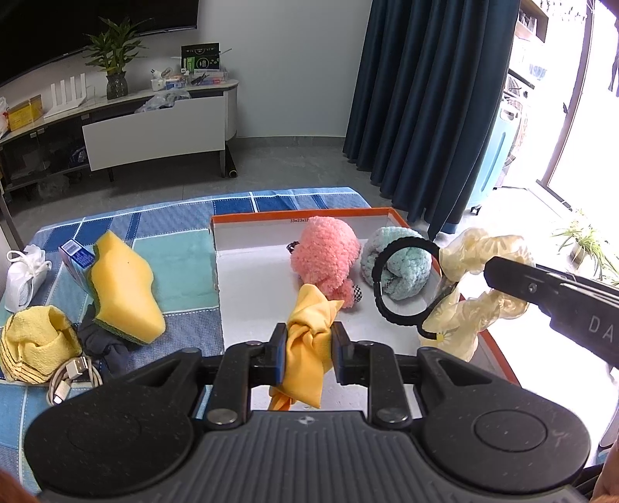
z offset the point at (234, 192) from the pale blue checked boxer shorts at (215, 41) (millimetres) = no pale blue checked boxer shorts in view
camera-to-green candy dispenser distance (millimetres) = not in view
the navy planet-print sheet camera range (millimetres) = navy planet-print sheet not found
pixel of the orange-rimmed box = (248, 279)
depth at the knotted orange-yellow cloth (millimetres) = 128
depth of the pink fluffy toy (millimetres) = 255
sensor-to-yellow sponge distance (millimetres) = 206
